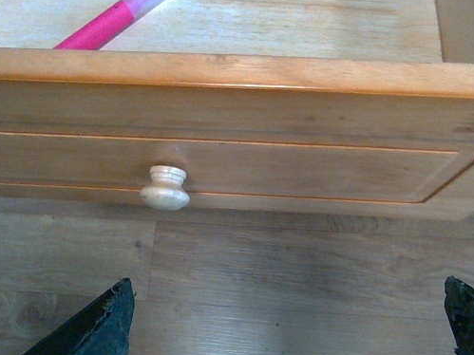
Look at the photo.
### Tell me how wide the knob is. I need it in cm.
It measures about 2 centimetres.

### I want to know how far the knob is from the camera. I need it in cm.
Estimated at 19 centimetres.

